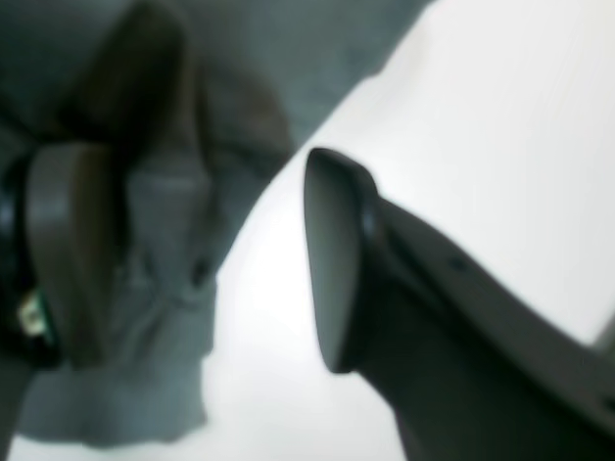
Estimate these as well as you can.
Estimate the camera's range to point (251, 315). roughly 0.149 metres
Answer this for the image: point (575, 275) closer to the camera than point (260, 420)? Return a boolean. false
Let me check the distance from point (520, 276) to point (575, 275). roughly 0.025 metres
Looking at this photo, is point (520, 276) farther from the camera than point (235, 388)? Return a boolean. true
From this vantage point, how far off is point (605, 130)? roughly 0.184 metres
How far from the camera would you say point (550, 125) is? roughly 0.173 metres
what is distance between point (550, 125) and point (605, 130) roughly 0.023 metres
